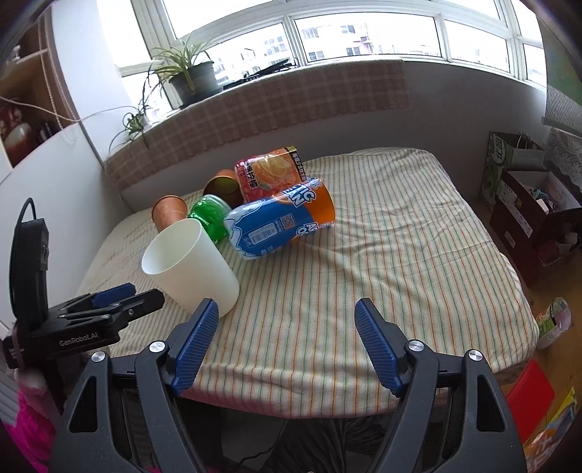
Guess the length of the blue-and-orange bottle near 280,222. Use m.
0.124 metres
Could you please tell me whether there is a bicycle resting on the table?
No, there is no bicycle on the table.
I'd like the distance from the camera to the blue-and-orange bottle near 280,222. Use m.
0.246 metres
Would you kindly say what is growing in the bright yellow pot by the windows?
The pot by the windows is actually black, and it holds a leafy green plant.
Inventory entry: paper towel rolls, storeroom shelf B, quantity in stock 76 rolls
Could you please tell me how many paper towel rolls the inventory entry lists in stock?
76 rolls
In the real world, how wide is the blue-and-orange bottle near 280,222, in m?
0.056 metres
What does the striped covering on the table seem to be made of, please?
Woven fabric
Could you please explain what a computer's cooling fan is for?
It moves air through the computer to carry heat away from its parts.
